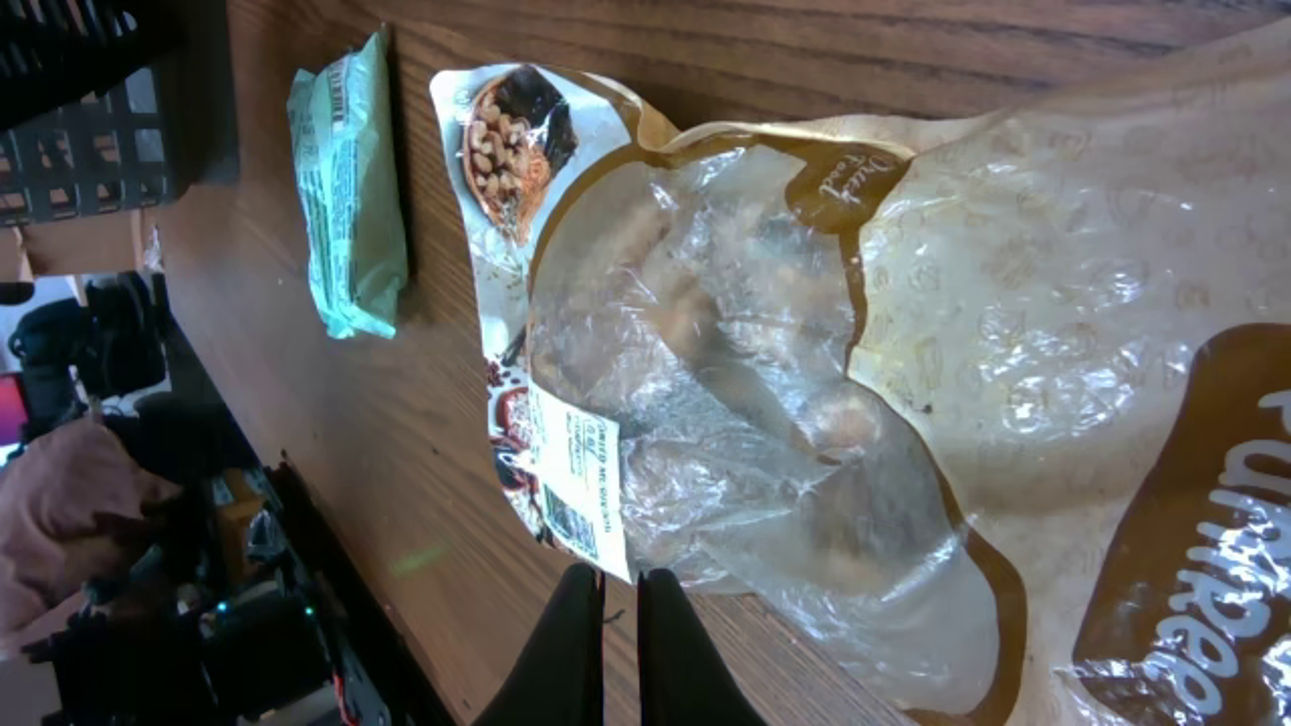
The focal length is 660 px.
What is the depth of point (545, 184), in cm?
17.5
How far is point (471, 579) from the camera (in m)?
0.324
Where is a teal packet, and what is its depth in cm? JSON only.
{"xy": [337, 103], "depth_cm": 26.4}
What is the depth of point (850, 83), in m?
0.137
